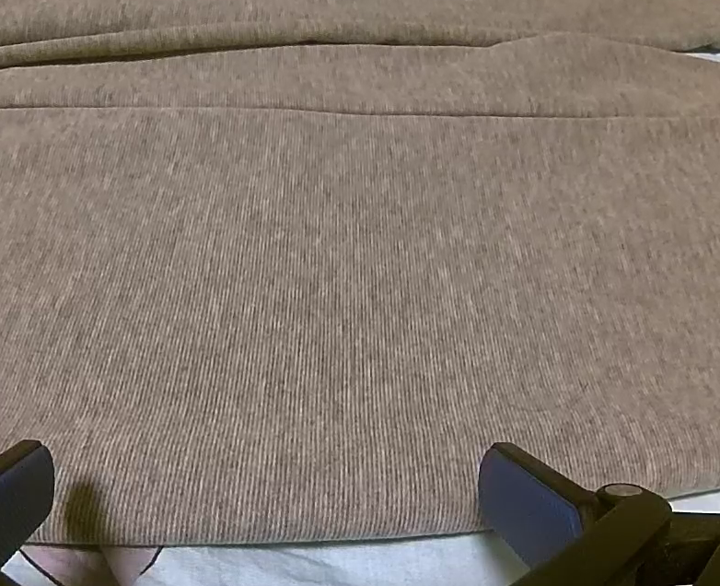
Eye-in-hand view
Prompt: is the spot at (383, 8) more distant from the lens than the spot at (621, 240)
Response: Yes.

Prompt: Report the point-to-point distance between the spot at (134, 195) and the spot at (383, 8). Reply in plain English.
Response: It comes to 7.4 inches.

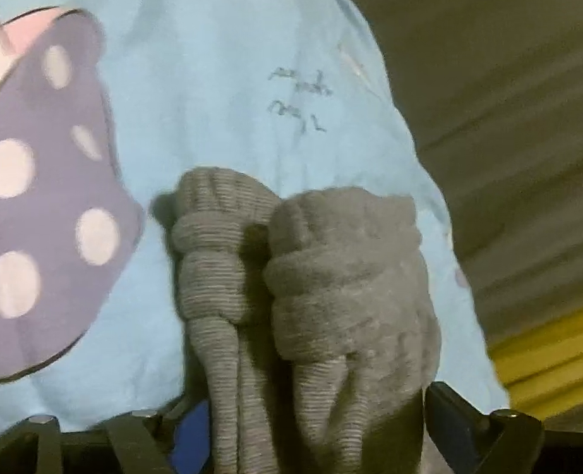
Prompt: is the spot at (254, 50) more distant from the lens than the spot at (453, 356)
Response: No.

Prompt: Report the point-to-point distance between the spot at (254, 50) and the spot at (50, 155). Reply in plain English.
Response: It comes to 6.9 inches.

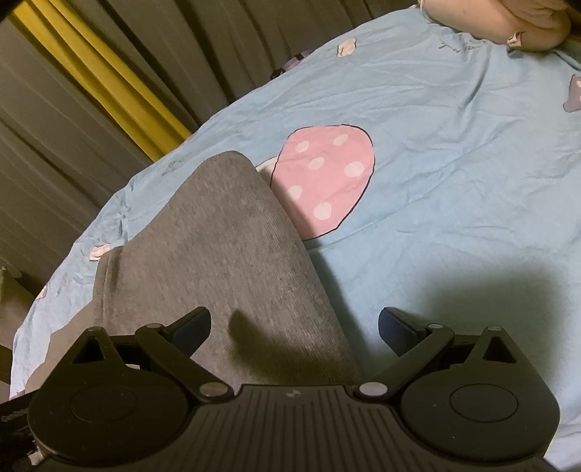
Prompt: is the spot at (143, 60) more distant from the lens than the spot at (385, 246)
Response: Yes.

Prompt: Report the point-to-point distance between the spot at (173, 153) and the spot at (422, 64). Reply in plain English.
Response: It comes to 17.0 inches.

